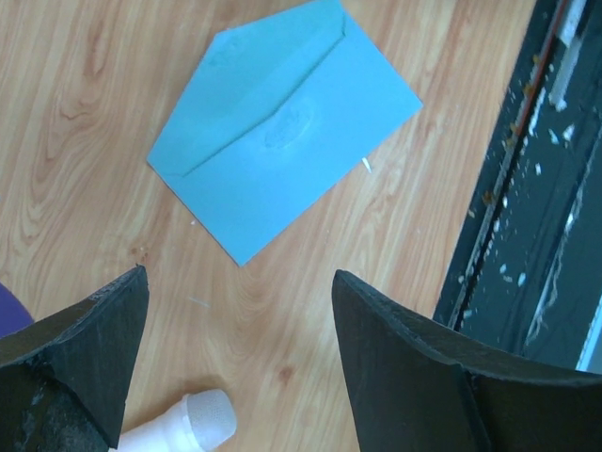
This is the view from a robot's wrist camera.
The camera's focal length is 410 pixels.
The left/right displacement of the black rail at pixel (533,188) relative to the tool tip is 27.0 cm to the right.
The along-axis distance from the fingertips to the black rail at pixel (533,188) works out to 18.5 cm.
